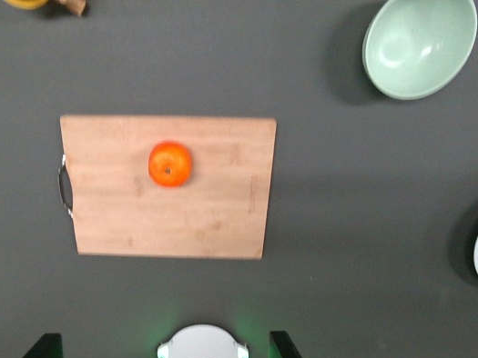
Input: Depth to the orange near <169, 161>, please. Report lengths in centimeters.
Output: About 50.7 cm.
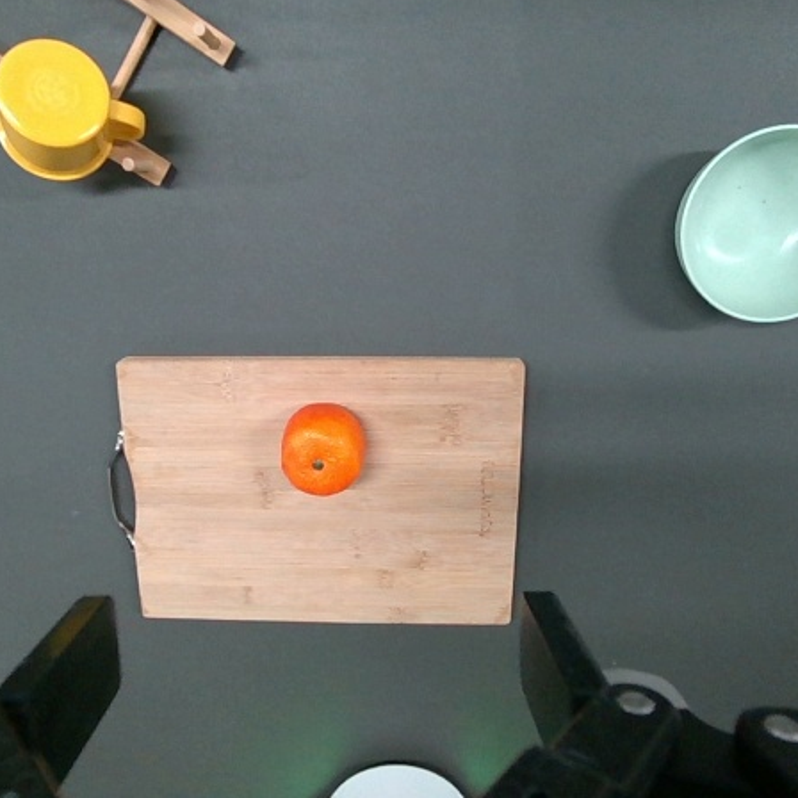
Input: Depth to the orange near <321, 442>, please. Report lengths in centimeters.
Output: About 51.6 cm.
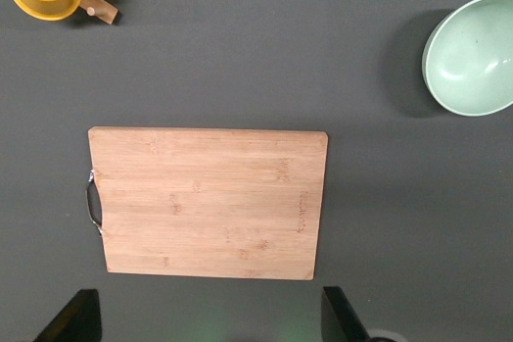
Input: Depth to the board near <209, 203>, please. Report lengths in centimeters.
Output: About 55.5 cm.
